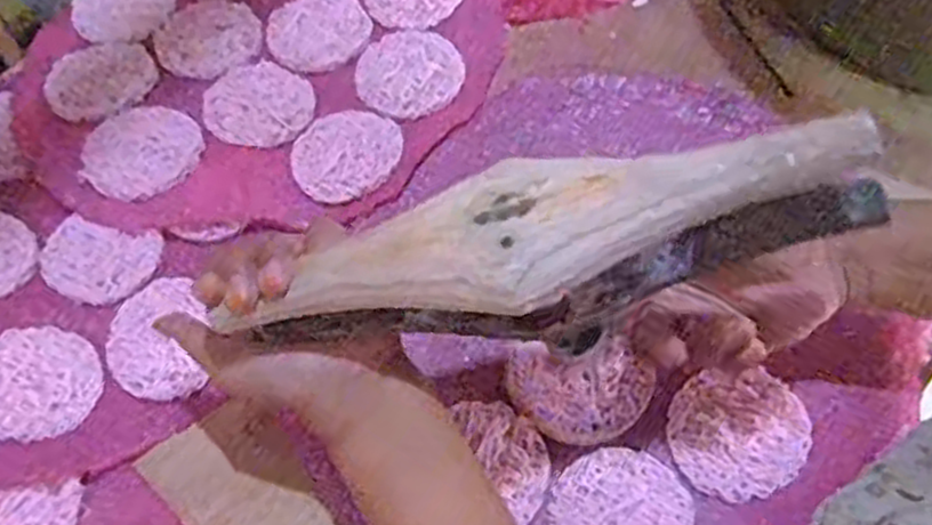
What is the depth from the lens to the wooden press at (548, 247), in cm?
38.4
